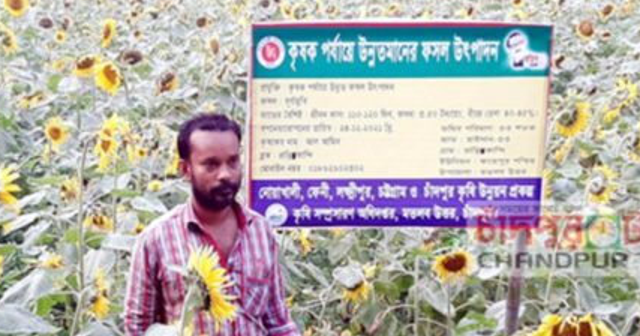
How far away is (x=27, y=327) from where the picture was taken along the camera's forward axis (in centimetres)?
184

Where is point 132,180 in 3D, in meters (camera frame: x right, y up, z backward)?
(-0.51, -0.03, -2.75)

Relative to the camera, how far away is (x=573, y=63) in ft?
17.9

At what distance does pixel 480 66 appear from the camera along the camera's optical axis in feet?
6.39

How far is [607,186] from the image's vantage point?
2.49 metres

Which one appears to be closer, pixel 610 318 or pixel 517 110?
pixel 517 110

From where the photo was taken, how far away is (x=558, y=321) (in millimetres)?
1627

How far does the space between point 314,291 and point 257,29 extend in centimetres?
88

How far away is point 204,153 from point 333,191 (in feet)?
0.92

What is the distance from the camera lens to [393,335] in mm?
2540

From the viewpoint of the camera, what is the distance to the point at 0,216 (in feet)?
6.49

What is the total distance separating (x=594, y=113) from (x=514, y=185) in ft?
6.44

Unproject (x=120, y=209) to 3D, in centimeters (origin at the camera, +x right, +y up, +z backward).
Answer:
(-50, -10, -254)

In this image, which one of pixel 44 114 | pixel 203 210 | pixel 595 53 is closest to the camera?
pixel 203 210

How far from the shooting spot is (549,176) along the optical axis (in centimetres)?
288

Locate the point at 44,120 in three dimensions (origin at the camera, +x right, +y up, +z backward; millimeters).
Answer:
(-1134, 196, -4141)

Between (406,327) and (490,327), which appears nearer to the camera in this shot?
(490,327)

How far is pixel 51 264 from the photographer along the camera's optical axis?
2.18 m

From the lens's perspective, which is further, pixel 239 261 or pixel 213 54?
pixel 213 54

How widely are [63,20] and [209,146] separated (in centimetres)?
403

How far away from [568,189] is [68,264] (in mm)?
1399

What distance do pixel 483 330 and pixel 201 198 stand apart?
727 millimetres

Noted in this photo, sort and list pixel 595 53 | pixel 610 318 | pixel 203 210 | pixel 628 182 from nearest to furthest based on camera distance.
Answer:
pixel 203 210 → pixel 610 318 → pixel 628 182 → pixel 595 53
